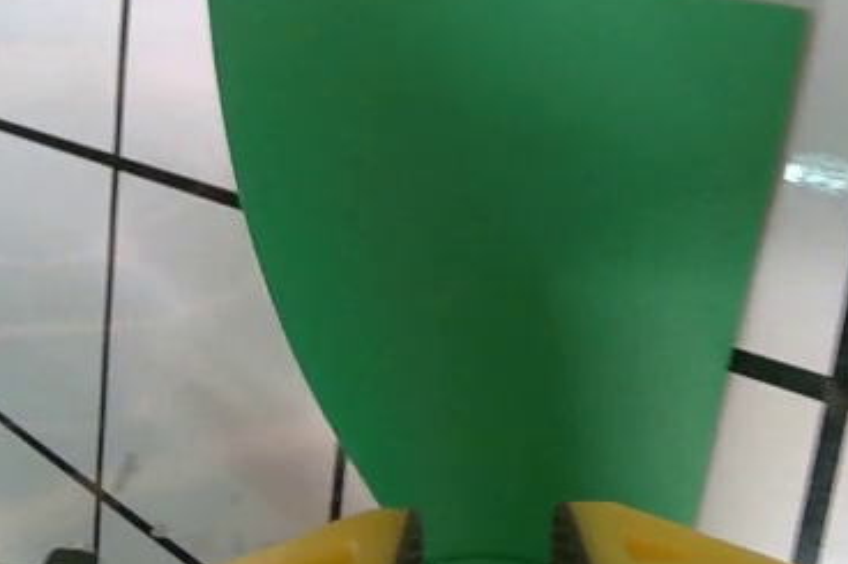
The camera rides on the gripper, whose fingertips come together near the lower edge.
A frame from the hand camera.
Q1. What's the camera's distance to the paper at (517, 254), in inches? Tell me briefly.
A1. It's 6.1 in away.

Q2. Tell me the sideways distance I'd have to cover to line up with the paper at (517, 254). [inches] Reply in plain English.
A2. 0.2 in to the right to line up with the paper at (517, 254).

